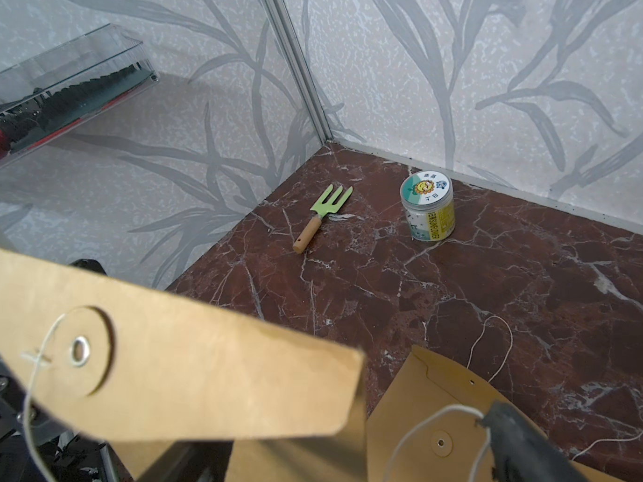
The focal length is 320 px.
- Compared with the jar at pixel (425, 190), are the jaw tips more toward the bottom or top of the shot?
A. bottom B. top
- A.
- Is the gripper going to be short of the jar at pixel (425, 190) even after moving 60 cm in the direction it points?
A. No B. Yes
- A.
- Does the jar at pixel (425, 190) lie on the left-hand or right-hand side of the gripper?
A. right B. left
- A.
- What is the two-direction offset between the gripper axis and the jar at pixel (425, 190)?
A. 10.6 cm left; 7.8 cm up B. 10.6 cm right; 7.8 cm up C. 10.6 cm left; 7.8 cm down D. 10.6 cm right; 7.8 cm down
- D.
